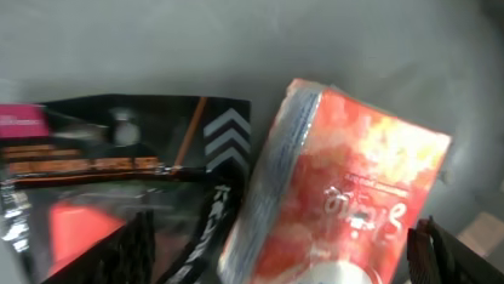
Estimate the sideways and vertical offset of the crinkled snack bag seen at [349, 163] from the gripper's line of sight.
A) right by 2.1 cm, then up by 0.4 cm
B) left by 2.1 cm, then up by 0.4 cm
A) right by 2.1 cm, then up by 0.4 cm
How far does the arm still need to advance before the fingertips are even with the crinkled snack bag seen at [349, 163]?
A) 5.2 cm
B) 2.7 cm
B) 2.7 cm
